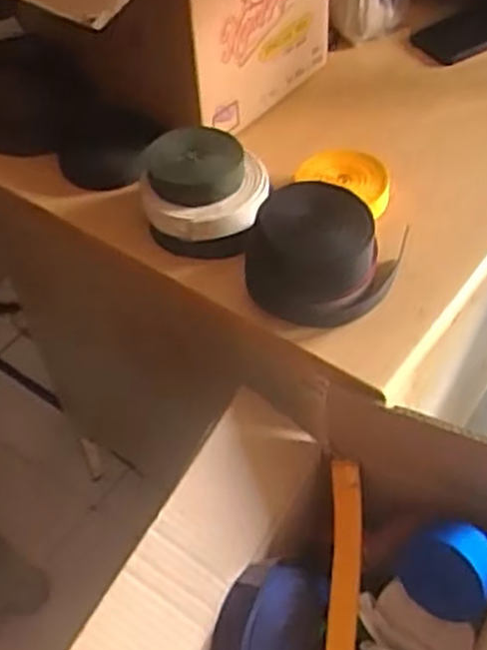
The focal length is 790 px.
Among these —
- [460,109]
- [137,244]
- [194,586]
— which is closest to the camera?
[194,586]

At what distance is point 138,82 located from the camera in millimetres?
825

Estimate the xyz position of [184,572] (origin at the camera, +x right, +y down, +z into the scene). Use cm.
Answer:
(-4.7, 19.5, 61.8)

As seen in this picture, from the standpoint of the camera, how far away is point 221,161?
0.718 m

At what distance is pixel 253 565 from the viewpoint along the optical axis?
637 millimetres

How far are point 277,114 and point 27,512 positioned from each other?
3.017 feet

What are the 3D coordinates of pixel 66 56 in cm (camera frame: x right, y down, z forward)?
(-18.6, -28.2, 83.7)

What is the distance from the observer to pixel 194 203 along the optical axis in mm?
712

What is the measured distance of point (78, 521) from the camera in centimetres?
141.4

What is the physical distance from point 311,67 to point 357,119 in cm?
8.9

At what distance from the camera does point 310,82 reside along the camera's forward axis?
2.962ft

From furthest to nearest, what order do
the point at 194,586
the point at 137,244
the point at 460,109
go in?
the point at 460,109, the point at 137,244, the point at 194,586

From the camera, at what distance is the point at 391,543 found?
2.286 ft

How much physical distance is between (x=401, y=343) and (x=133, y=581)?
285mm

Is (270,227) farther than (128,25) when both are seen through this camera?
No

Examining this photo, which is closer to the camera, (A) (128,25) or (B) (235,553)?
(B) (235,553)

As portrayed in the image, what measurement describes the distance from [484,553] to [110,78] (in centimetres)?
59.3

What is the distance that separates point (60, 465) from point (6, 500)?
0.375 ft

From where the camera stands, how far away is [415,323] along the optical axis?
0.669m

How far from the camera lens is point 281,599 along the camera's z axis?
632 mm

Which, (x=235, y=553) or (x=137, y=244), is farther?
(x=137, y=244)

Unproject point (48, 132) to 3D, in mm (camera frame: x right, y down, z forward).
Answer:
(-205, -203, 837)

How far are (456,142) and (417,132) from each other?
43 millimetres
